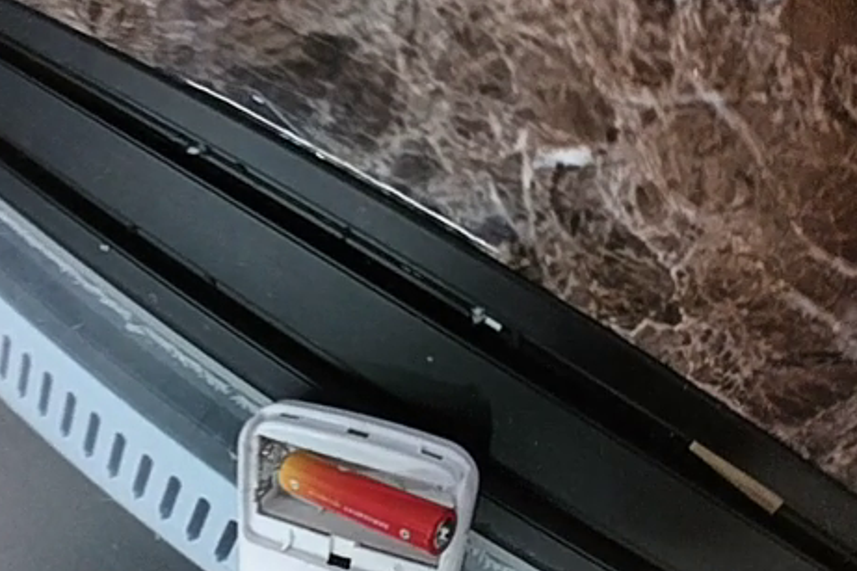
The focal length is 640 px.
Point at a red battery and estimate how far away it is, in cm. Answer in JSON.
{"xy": [367, 501], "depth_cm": 12.8}
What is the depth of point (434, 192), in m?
0.132
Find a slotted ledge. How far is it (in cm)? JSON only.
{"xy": [75, 398], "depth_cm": 18.2}
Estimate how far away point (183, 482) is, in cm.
17.4
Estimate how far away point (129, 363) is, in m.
0.170
